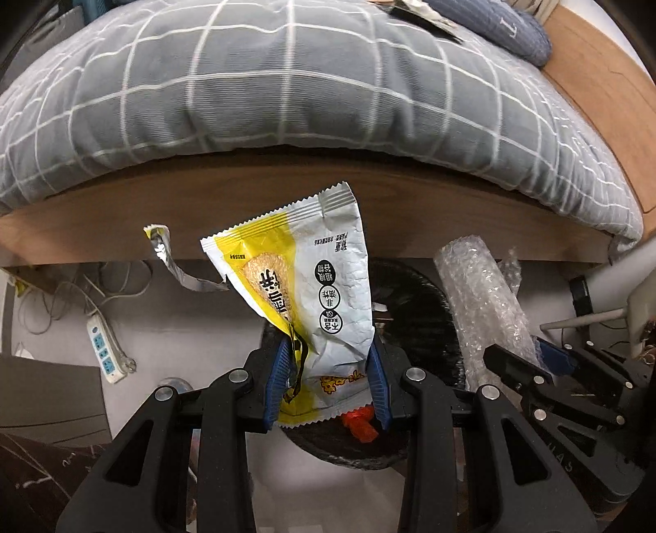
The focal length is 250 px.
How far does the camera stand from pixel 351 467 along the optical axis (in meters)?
0.239

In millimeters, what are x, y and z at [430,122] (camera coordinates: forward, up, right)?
(122, 87, 62)

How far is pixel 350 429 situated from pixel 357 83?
0.390 meters

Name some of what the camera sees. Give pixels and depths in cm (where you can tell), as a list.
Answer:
- round black-lined trash bin (414, 295): 37.0 cm
- bubble wrap (484, 303): 14.7 cm
- torn foil strip (172, 262)
- grey checked duvet (286, 82): 9.8 cm
- white power strip (104, 349)

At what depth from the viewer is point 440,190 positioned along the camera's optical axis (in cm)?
20.3

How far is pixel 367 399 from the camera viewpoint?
0.109m

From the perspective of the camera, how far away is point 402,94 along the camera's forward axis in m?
0.111

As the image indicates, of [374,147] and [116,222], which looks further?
[116,222]

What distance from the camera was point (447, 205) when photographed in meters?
0.227

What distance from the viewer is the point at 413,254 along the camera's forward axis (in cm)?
34.7

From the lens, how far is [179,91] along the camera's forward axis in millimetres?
89

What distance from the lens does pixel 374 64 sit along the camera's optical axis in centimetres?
10.1

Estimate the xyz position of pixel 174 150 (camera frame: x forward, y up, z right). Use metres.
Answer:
(0.116, 0.069, -0.088)

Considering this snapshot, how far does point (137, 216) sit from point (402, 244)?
0.306 meters

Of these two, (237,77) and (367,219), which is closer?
(237,77)

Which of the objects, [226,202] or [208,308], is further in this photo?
[208,308]

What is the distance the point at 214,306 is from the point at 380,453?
0.446 m

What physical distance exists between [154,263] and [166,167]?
501 millimetres
